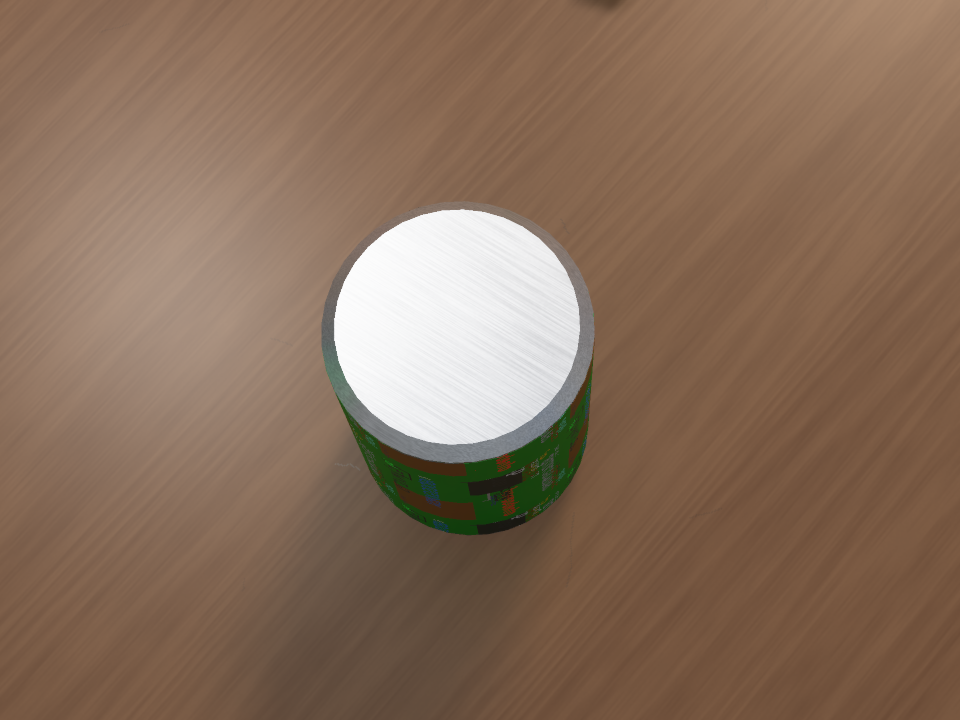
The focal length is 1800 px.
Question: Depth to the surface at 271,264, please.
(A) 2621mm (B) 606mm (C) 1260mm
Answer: (B)

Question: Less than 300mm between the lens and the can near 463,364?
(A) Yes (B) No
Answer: (B)

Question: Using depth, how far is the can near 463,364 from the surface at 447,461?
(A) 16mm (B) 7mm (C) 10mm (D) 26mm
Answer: (D)

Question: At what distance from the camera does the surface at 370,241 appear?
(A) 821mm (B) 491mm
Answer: (B)

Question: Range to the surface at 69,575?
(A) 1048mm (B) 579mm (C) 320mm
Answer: (B)

